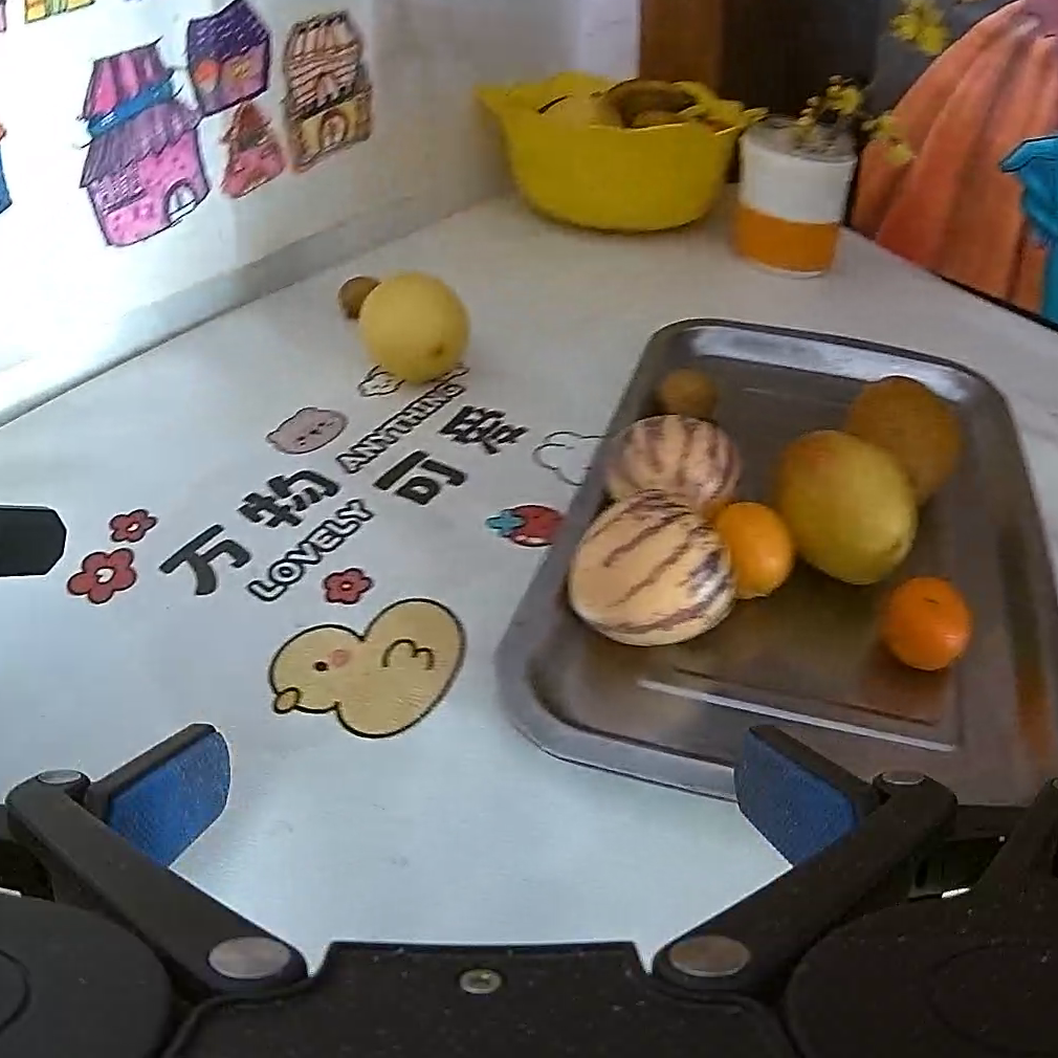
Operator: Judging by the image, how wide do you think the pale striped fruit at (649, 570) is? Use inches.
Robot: It measures about 2.0 inches.
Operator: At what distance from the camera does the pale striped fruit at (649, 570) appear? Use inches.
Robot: About 9.5 inches.
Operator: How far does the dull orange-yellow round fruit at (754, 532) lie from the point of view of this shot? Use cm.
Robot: 26.6 centimeters, roughly.
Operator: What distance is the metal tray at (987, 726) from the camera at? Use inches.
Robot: Roughly 8.9 inches from the viewpoint.
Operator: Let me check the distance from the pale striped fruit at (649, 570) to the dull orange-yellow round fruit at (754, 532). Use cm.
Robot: Straight line: 5.2 centimeters.
